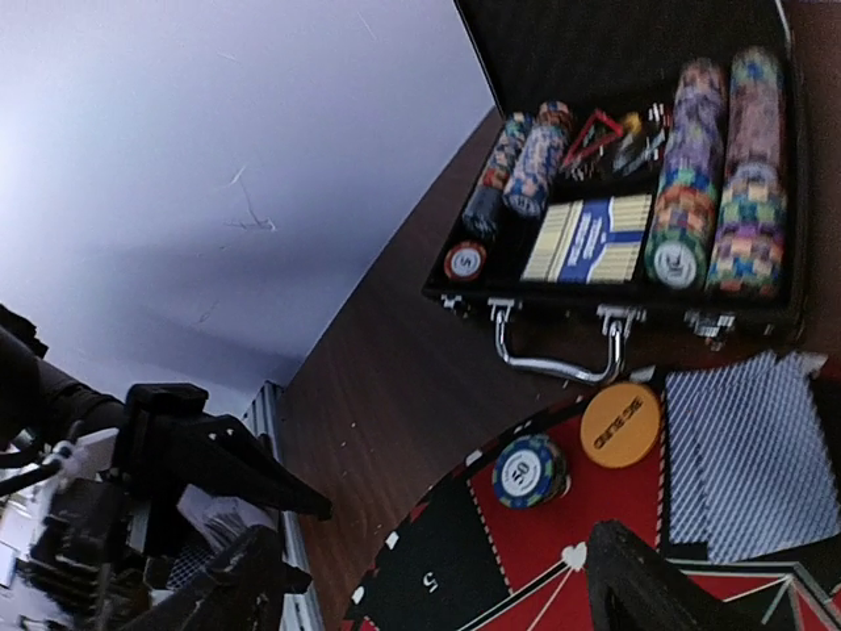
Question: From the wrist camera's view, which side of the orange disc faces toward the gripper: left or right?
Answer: left

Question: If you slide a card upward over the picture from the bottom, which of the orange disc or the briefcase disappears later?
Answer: the briefcase

